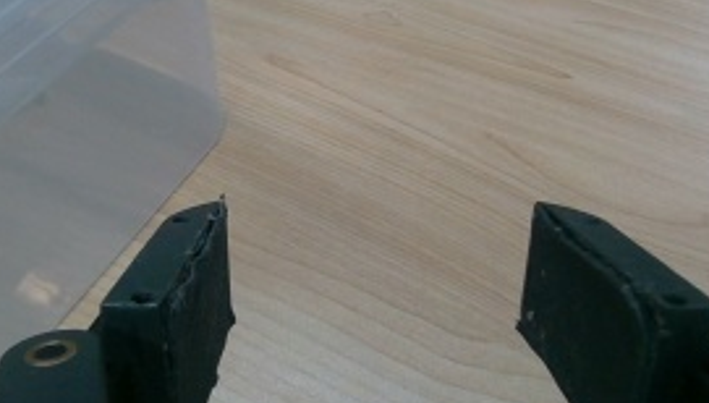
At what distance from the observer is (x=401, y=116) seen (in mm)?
270

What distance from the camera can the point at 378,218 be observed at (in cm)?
23.5

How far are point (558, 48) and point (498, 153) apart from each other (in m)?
0.09

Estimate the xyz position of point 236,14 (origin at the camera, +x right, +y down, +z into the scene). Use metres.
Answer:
(-0.065, -0.103, 0.311)

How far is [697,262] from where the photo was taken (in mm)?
230

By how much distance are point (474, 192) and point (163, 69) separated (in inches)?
5.32

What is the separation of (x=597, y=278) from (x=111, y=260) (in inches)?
7.42

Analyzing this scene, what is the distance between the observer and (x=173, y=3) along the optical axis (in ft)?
0.62

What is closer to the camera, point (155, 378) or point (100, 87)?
point (155, 378)

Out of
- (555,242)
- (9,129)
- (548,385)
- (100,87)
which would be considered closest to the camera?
(555,242)

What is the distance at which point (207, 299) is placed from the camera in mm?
86

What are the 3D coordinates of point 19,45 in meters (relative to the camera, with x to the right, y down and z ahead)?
(-0.084, -0.039, 0.138)

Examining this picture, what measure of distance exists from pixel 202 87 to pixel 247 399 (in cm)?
12.2

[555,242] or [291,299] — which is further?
[291,299]

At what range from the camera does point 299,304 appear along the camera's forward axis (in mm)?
211

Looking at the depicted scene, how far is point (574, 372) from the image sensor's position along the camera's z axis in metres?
0.09

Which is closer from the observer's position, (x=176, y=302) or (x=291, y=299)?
(x=176, y=302)

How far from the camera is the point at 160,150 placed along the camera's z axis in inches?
8.58

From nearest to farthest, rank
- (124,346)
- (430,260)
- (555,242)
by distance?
1. (124,346)
2. (555,242)
3. (430,260)

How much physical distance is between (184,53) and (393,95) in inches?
4.27

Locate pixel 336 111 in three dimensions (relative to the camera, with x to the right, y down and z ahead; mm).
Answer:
(-9, -43, 270)

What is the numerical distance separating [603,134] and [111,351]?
0.828 feet

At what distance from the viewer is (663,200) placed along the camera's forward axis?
0.813ft
